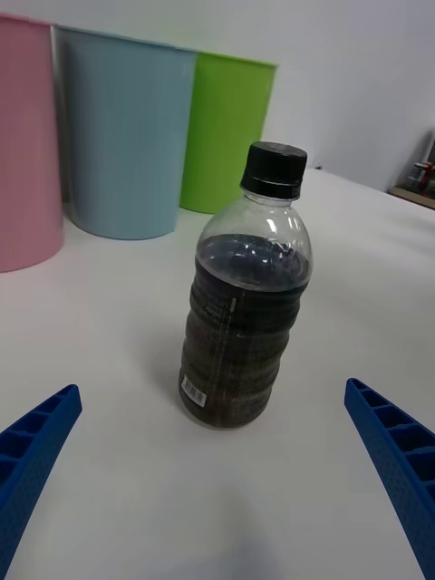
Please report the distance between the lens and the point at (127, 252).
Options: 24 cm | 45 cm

45 cm

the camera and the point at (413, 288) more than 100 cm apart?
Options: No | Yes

No

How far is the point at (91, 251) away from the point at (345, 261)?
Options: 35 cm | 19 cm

35 cm

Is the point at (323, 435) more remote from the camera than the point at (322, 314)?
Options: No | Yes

No

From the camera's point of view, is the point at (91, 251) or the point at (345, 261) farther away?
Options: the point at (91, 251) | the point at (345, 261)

the point at (345, 261)

